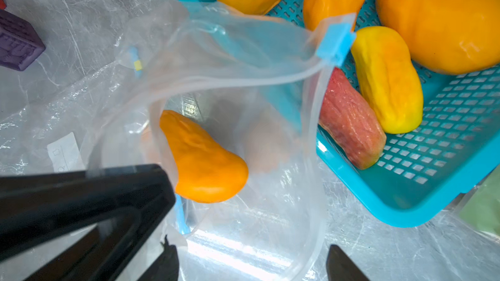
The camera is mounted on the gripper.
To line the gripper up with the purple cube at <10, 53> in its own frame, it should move 0.355 m left and 0.051 m up.
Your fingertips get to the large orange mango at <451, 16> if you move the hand 0.192 m right, 0.093 m up and 0.172 m forward.
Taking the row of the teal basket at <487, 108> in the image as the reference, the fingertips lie below it.
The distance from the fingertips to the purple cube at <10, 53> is 0.444 m.
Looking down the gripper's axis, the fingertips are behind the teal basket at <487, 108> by 0.120 m.
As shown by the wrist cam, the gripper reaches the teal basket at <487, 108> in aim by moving up.
